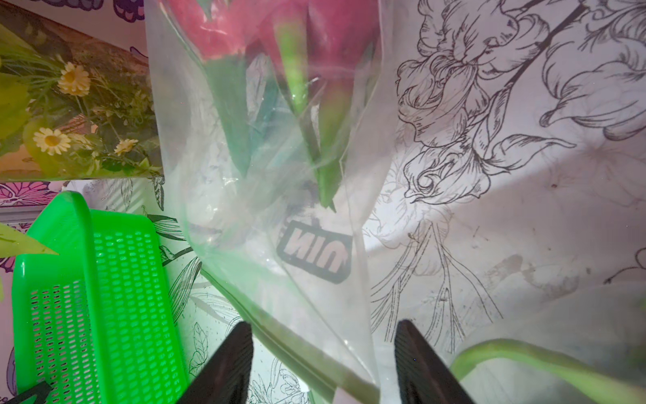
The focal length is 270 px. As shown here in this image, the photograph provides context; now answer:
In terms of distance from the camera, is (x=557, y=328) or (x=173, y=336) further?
(x=173, y=336)

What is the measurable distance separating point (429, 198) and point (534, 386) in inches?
4.48

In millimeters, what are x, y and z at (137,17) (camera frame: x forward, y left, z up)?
(371, 264, 245)

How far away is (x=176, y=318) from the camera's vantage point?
1.226 feet

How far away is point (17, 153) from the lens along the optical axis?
0.792 ft

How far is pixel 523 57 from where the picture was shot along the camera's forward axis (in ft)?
0.505

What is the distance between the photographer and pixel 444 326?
18.8cm

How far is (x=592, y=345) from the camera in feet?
0.483

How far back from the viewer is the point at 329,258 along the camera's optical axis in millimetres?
227

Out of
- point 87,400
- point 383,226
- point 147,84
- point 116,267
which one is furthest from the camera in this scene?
point 87,400

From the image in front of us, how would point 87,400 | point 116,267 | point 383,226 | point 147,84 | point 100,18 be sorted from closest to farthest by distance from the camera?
point 383,226
point 147,84
point 116,267
point 100,18
point 87,400

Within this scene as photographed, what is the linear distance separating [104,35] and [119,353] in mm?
395

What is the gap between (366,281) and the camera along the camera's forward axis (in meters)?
0.217

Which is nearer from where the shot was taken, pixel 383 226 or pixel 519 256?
pixel 519 256

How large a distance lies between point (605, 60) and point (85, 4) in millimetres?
523

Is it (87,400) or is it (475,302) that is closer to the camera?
(475,302)

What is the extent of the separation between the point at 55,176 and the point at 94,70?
108 millimetres

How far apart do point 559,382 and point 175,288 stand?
0.393m

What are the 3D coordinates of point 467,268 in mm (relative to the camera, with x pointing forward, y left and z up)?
(178, -92, -39)

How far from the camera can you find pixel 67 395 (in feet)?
1.389

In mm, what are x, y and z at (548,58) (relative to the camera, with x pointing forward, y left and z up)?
(148, -126, 75)

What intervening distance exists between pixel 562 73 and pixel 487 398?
0.602 feet

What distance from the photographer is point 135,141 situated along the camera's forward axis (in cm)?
30.2
